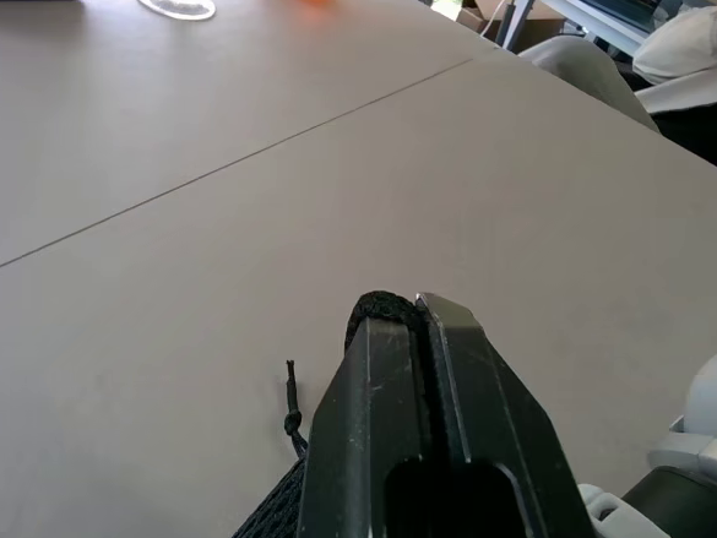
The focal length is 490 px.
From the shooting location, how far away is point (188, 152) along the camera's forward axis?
0.989 feet

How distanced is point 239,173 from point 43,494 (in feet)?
0.656

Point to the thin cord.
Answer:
(291, 407)

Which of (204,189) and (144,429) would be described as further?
(204,189)

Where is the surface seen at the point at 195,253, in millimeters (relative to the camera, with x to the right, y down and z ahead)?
(-83, -8, 247)

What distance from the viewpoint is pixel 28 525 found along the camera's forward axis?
5.87 inches

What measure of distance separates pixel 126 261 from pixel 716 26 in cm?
103.9

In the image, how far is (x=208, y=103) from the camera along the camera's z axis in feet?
1.135

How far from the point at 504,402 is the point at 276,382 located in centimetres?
15.7

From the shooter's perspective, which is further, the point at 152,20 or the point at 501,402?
the point at 152,20

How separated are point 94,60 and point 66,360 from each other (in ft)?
0.828

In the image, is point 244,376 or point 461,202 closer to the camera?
point 244,376

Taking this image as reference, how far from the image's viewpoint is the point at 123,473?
167 millimetres

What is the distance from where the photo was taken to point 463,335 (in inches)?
2.96

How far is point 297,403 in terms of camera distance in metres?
0.205

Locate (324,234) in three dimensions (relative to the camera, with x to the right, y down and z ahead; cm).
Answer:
(-2.0, -2.0, 28.3)

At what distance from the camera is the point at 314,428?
66 millimetres

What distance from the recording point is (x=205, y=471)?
175 mm
